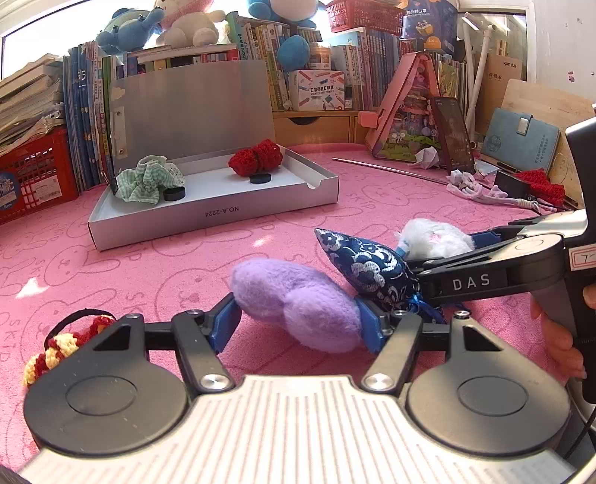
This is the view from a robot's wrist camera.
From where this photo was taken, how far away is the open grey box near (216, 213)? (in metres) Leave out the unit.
0.288
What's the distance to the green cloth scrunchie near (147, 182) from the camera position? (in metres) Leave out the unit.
0.349
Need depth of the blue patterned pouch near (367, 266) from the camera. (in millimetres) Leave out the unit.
137
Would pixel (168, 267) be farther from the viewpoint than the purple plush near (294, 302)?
yes
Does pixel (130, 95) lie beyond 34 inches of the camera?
no
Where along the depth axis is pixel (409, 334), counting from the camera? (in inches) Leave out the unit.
3.3
